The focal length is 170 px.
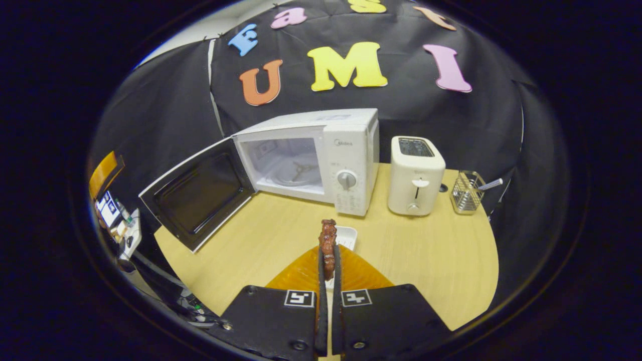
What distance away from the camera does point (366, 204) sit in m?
0.37

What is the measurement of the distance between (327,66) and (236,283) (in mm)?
916

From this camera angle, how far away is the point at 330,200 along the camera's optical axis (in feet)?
1.45

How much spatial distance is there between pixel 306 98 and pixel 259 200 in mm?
560

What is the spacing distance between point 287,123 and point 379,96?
423 millimetres

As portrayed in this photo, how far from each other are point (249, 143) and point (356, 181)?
1.233 ft

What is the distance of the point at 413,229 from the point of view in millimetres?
319

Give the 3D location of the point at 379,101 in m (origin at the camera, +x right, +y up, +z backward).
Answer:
(0.230, 0.386, -0.548)

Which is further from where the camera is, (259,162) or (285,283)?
(259,162)

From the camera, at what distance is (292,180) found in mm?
518

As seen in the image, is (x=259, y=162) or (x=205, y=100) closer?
(x=259, y=162)

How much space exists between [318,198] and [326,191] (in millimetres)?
43

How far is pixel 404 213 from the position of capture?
35.9 cm

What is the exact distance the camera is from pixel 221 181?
1.426 feet

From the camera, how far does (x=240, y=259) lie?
0.32 meters

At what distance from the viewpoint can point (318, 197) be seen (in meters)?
0.46

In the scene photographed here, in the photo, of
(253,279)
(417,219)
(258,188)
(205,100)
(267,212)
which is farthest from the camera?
(205,100)

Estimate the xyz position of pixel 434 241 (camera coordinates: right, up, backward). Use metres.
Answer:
(0.246, -0.144, -0.271)

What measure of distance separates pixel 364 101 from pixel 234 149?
544 mm

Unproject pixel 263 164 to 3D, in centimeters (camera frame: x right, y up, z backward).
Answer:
(-22.4, 8.2, -56.7)

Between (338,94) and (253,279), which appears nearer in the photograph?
(253,279)

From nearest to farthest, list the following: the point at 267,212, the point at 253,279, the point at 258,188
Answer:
the point at 253,279 → the point at 267,212 → the point at 258,188

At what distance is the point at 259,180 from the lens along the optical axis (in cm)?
54.4
